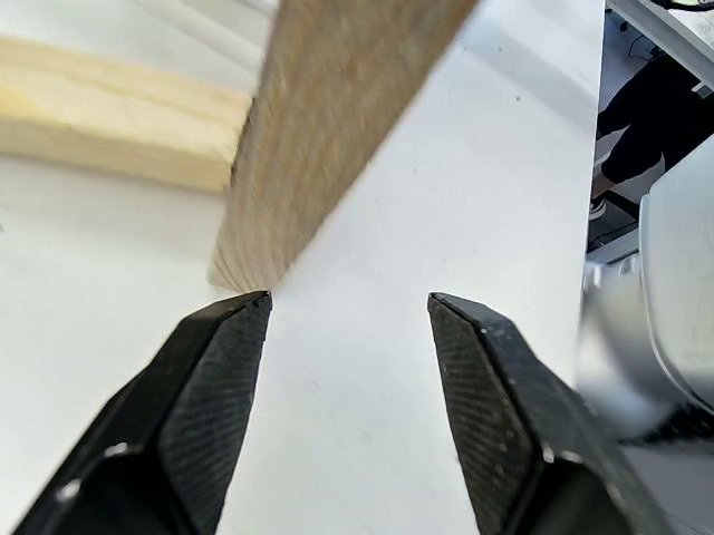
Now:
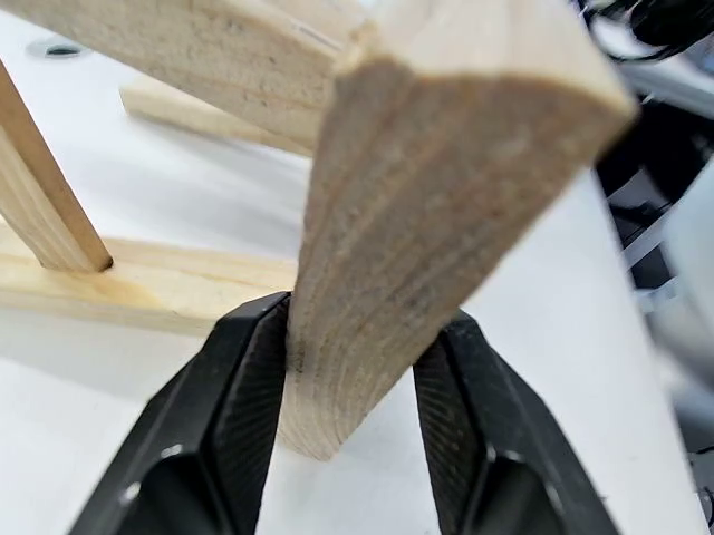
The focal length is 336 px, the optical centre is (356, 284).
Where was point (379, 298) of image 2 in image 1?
moved
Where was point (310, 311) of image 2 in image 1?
moved
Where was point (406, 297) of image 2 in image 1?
moved
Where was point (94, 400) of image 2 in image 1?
out of view
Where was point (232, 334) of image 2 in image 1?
on the gripper
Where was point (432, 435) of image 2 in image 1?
on the gripper
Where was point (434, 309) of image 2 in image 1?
moved
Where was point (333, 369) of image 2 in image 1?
moved
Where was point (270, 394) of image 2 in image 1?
on the gripper
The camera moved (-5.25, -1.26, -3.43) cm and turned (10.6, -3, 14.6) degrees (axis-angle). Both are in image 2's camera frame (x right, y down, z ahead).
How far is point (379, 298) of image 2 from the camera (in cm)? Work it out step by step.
In image 1: it moved, so can't triangulate
Depth ≈ 6.0 cm
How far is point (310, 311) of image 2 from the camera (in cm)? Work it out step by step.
In image 1: it moved, so can't triangulate
Depth ≈ 6.9 cm
